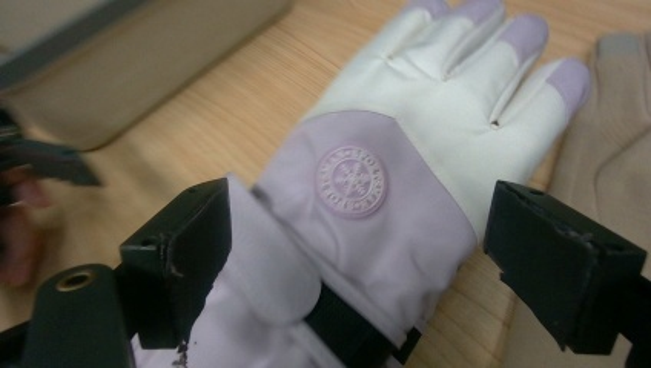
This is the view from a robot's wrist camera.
distance from the tan glove at pixel (607, 146) to the round snowflake badge at pixel (350, 183) is roughly 0.16m
The bin at pixel (155, 52) lies at roughly 0.25m from the camera.
The round snowflake badge at pixel (350, 183) lies at roughly 0.13m from the camera.
In terms of distance to the camera, between the tan glove at pixel (607, 146) and the lilac-and-white glove at pixel (399, 154) the larger belongs to the tan glove.
Between the table at pixel (232, 115) and the point at (264, 17), the more distant from the lens is the point at (264, 17).
